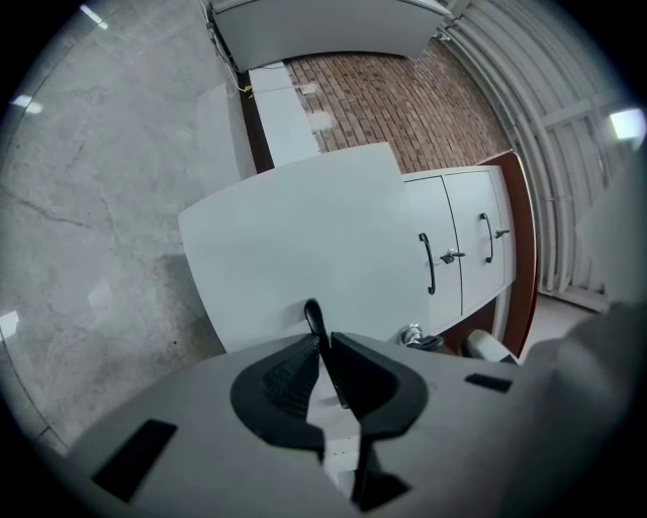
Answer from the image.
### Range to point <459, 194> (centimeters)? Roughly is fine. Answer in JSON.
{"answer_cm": 23}

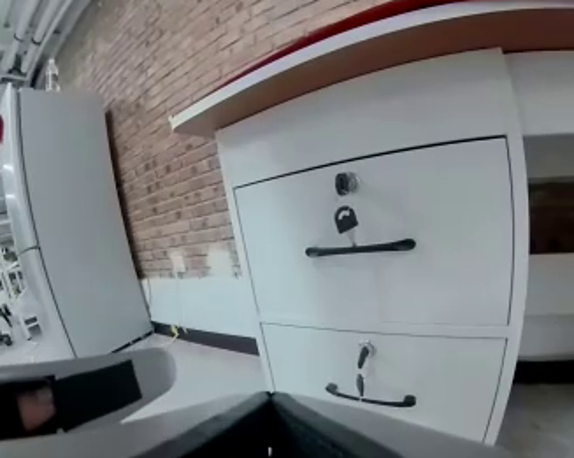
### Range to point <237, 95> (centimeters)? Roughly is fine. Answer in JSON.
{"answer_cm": 24}

